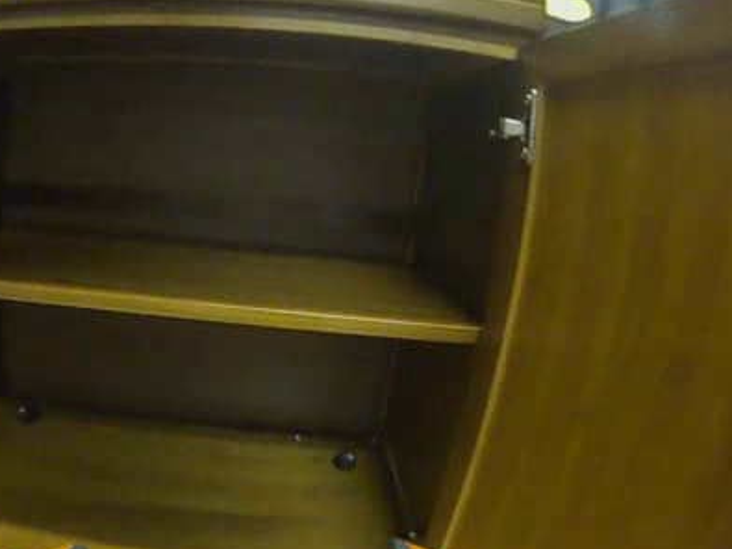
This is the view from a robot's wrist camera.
Input: How far back is point 399,321 relative to point 673,34, as seen by the camera (metres)? Round it. Return JSON.
Output: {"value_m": 0.18}
Input: What's the distance from my viewpoint to point 347,80 (metres)? Round it. Return JSON.
Output: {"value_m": 0.67}
Input: From where the camera is, is point 228,60 the more distant one compared to point 649,451? Return JSON.
Output: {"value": true}
Input: Estimate depth: point 571,141. I need it in metres. Round it. Return JSON.
Output: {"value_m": 0.32}
Input: I'm wondering how far point 228,60 is from point 673,34. I need it in metres. Round it. Return JSON.
Output: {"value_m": 0.49}
Input: Where along the depth axis is point 401,71, counting from the camera (metres)? Round it. Return JSON.
Output: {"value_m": 0.55}
